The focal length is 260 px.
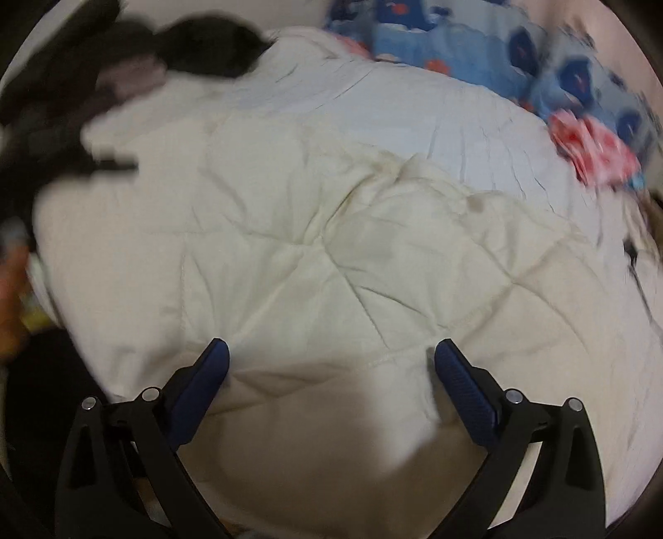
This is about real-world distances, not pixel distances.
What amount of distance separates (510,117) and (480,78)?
256 millimetres

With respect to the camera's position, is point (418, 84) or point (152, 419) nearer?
point (152, 419)

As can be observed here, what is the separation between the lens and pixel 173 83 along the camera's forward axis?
40.1cm

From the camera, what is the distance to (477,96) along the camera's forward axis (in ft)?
1.94

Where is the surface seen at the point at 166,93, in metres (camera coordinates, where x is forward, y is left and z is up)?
(0.392, 0.380, 0.407)

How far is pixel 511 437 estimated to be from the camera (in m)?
0.04

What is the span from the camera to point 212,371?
0.295 feet

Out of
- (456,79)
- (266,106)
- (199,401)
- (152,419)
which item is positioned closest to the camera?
(152,419)

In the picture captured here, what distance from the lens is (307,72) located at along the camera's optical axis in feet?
2.05

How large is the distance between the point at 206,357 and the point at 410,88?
79.6 centimetres

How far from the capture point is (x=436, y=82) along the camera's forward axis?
0.63 meters

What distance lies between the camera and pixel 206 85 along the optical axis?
486mm

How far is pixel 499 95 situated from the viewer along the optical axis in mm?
642

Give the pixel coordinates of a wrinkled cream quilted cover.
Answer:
(332, 249)

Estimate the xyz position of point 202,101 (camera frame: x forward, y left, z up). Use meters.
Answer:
(0.480, 0.323, 0.421)

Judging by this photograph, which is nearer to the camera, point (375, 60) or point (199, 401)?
point (199, 401)

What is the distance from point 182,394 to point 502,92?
3.807ft

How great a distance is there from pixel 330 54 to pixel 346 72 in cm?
15.7
